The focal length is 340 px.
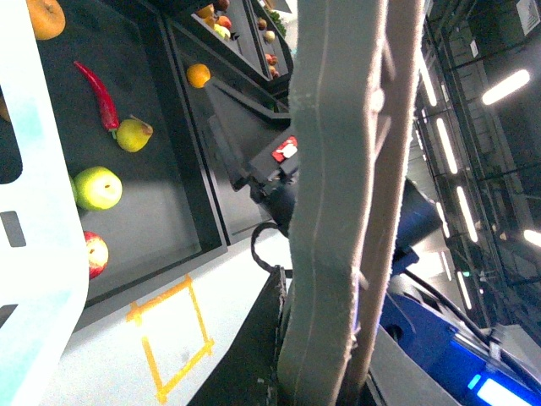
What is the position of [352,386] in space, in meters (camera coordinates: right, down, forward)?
(0.015, 0.033, 0.062)

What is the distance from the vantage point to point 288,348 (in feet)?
0.193

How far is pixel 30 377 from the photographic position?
17.7 centimetres

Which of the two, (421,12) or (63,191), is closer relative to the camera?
(421,12)

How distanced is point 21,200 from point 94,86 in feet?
1.856

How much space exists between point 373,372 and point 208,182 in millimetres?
903

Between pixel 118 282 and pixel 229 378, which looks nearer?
pixel 229 378

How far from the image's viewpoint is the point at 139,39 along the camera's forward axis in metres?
0.908

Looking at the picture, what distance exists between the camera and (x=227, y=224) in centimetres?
95.0

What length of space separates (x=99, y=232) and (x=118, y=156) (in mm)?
180

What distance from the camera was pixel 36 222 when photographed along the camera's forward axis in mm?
211

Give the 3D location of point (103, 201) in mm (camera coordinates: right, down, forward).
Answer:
(-285, -8, 574)

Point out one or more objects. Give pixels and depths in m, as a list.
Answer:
- handle (338, 194): 0.053 m

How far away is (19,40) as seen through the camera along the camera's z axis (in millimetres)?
195

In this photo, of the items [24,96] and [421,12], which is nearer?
[421,12]

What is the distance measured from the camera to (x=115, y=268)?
2.092 ft

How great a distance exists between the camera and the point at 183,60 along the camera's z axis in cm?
111.3

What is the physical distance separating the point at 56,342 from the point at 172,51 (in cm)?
90.6
